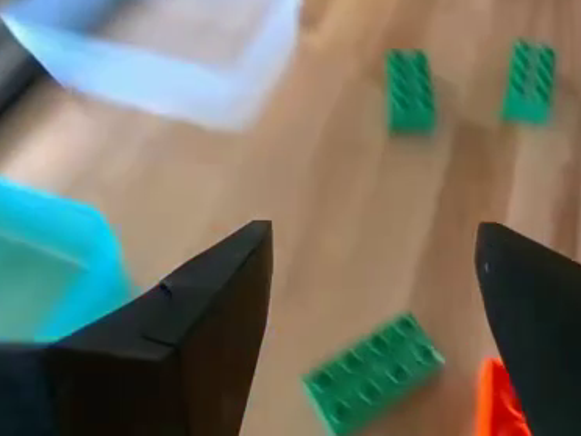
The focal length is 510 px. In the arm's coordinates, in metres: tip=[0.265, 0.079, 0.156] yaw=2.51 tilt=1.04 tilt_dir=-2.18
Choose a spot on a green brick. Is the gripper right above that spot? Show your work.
Green brick: at (370, 375)
Going straight down, the gripper lands at: (374, 417)
Offset right in the image ≈ -0.001 m
Offset up in the image ≈ 0.017 m
Image right, in the arm's axes = (cos(yaw), sin(yaw)) = (cos(2.51), sin(2.51)) = (-0.807, 0.590)
Image up, in the arm's axes = (-sin(yaw), cos(yaw)) = (-0.590, -0.807)
Move = offset right × image right + offset up × image up = -0.001 × (-0.807, 0.590) + 0.017 × (-0.590, -0.807) = (-0.009, -0.014) m
New position = tip + move = (0.265, 0.079) + (-0.009, -0.014) = (0.256, 0.065) m
Length of the move = √((-0.009)² + (-0.014)²) = 0.017 m
Lined up (within 0.02 m)? 0.017 < 0.02, so yes
